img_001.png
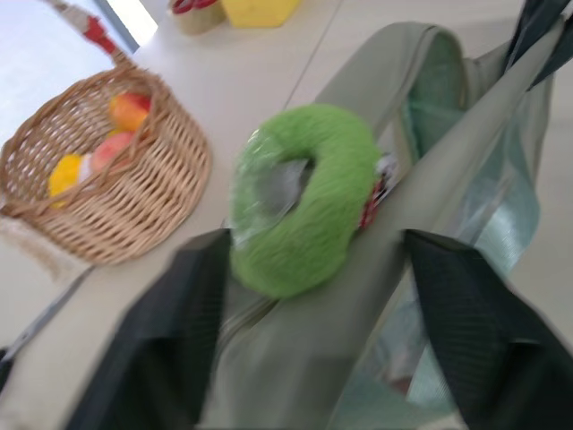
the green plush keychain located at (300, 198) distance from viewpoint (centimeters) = 10.2
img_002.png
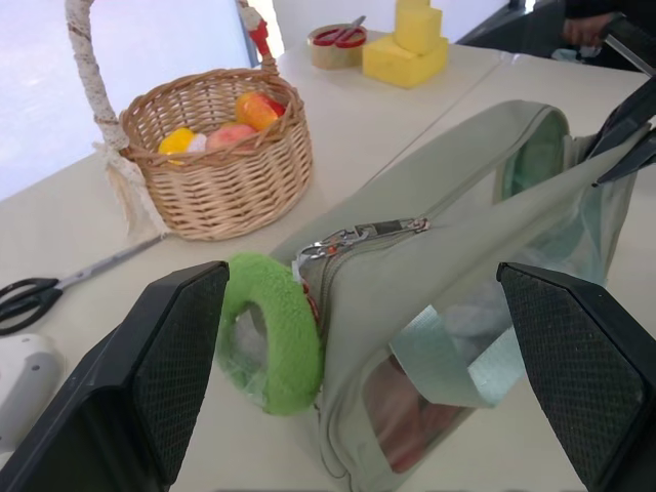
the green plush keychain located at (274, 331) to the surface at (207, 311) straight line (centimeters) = 6.6
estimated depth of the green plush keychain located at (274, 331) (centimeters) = 15.1
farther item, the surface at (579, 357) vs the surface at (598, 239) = surface at (598, 239)
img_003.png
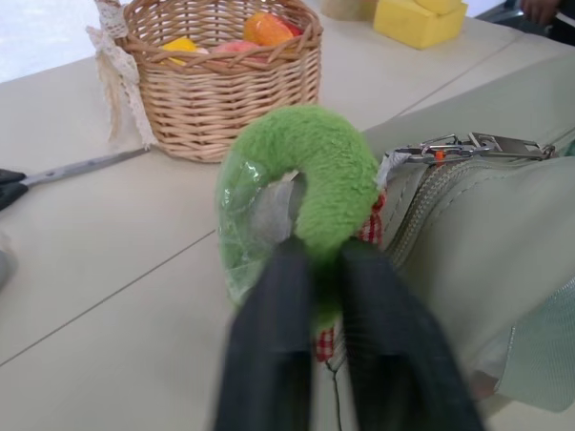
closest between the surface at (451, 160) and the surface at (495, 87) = surface at (451, 160)
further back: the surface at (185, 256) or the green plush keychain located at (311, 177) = surface at (185, 256)
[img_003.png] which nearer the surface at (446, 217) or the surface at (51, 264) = surface at (446, 217)
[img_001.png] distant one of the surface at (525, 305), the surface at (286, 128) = surface at (286, 128)
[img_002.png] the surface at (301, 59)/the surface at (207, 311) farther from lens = surface at (301, 59)
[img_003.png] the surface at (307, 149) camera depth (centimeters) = 10.0
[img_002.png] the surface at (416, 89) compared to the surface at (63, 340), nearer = surface at (63, 340)
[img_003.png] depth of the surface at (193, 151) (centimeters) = 34.3
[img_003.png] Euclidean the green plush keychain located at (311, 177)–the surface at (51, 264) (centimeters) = 25.7
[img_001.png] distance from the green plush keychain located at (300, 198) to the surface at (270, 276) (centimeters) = 2.4
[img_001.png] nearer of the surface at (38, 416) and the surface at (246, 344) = surface at (246, 344)
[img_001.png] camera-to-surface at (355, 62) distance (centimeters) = 16.2
